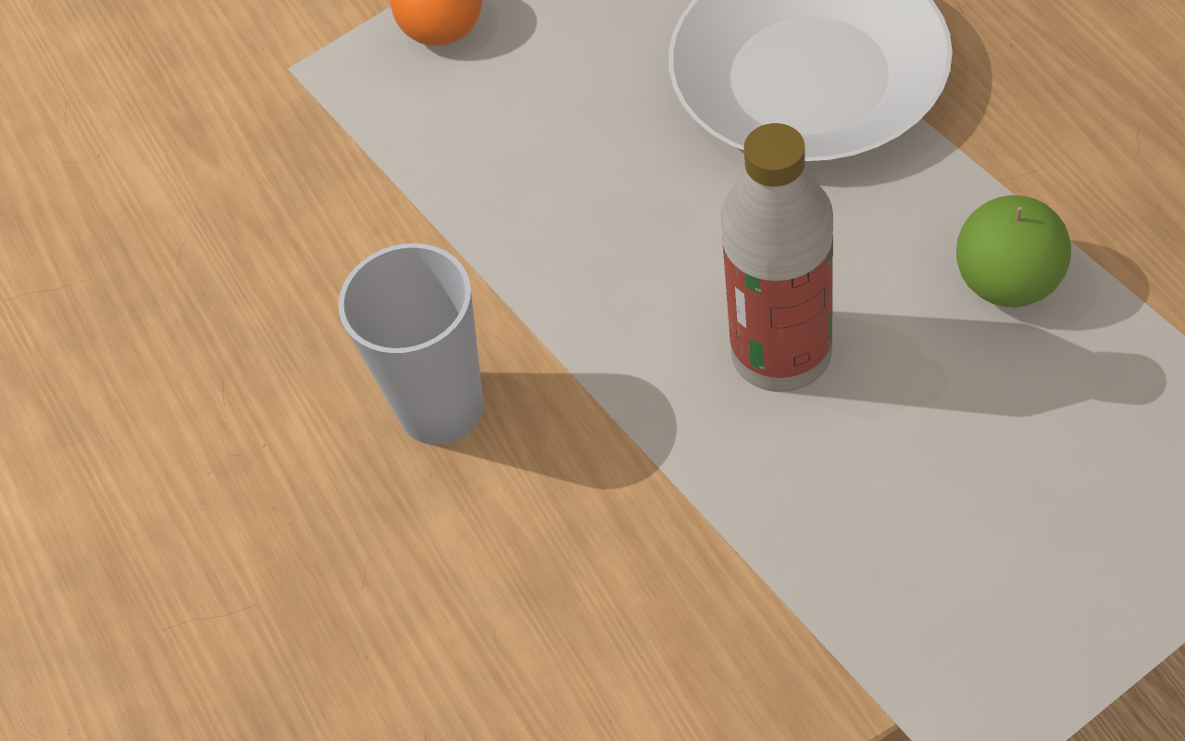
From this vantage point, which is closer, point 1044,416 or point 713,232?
point 1044,416

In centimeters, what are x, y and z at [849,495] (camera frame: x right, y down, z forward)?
(14.0, 6.8, 99.4)

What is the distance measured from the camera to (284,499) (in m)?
1.031

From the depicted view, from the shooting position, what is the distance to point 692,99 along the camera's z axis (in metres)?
1.133

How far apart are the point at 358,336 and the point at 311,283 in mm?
174

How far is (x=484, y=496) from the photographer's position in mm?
1018

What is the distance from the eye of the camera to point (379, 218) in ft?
3.726

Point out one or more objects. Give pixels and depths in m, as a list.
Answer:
- bottle (779, 264): 0.932 m

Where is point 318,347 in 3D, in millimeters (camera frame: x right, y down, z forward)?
(-164, -14, 1086)

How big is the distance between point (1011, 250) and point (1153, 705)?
888mm

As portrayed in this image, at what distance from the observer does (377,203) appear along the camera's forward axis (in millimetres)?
1142

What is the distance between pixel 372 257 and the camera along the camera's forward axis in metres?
0.978

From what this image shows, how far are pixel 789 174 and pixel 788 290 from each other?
0.256 ft

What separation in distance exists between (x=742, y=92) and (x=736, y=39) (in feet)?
0.143

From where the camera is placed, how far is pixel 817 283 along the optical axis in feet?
3.146

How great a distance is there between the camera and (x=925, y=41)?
1.144 meters

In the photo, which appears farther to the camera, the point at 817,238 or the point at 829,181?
the point at 829,181

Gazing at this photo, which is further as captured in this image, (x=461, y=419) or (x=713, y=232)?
(x=713, y=232)
